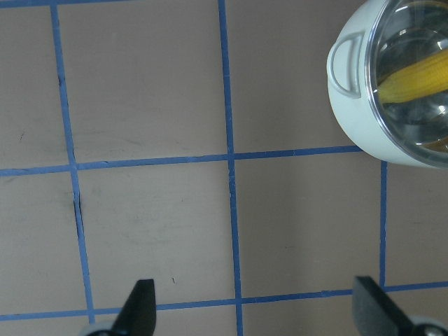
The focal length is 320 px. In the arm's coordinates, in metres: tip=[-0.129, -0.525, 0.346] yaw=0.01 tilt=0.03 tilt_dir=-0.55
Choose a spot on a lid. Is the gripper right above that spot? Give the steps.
Lid: at (407, 55)
Spot straight below the gripper: (227, 178)
Offset right in the picture ≈ 0.251 m
Offset up in the picture ≈ 0.176 m
Picture right, in the arm's axes = (cos(yaw), sin(yaw)) = (cos(0.01), sin(0.01)) = (1.000, 0.010)
Picture up, in the arm's axes = (-sin(yaw), cos(yaw)) = (-0.010, 1.000)
Move = offset right · picture right + offset up · picture up = 0.251 · (1.000, 0.010) + 0.176 · (-0.010, 1.000) = (0.249, 0.179) m
Goal = tip + move = (-0.129, -0.525) + (0.249, 0.179) = (0.120, -0.346) m
Length of the move = √(0.249² + 0.179²) = 0.307 m
Lined up (within 0.02 m)? 0.307 ≥ 0.02, so no
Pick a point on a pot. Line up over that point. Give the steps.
Pot: at (388, 59)
Spot straight below the gripper: (227, 178)
Offset right in the picture ≈ 0.223 m
Offset up in the picture ≈ 0.170 m
Picture right, in the arm's axes = (cos(yaw), sin(yaw)) = (cos(0.01), sin(0.01)) = (1.000, 0.010)
Picture up, in the arm's axes = (-sin(yaw), cos(yaw)) = (-0.010, 1.000)
Move = offset right · picture right + offset up · picture up = 0.223 · (1.000, 0.010) + 0.170 · (-0.010, 1.000) = (0.221, 0.172) m
Goal = tip + move = (-0.129, -0.525) + (0.221, 0.172) = (0.092, -0.353) m
Length of the move = √(0.221² + 0.172²) = 0.280 m
Lined up before the move (within 0.02 m)? 0.280 ≥ 0.02, so no
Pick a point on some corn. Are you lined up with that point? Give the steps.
Corn: at (423, 78)
Spot straight below the gripper: (227, 178)
Offset right in the picture ≈ 0.247 m
Offset up in the picture ≈ 0.138 m
Picture right, in the arm's axes = (cos(yaw), sin(yaw)) = (cos(0.01), sin(0.01)) = (1.000, 0.010)
Picture up, in the arm's axes = (-sin(yaw), cos(yaw)) = (-0.010, 1.000)
Move = offset right · picture right + offset up · picture up = 0.247 · (1.000, 0.010) + 0.138 · (-0.010, 1.000) = (0.246, 0.140) m
Goal = tip + move = (-0.129, -0.525) + (0.246, 0.140) = (0.117, -0.385) m
Length of the move = √(0.246² + 0.140²) = 0.283 m
Lined up (within 0.02 m)? 0.283 ≥ 0.02, so no
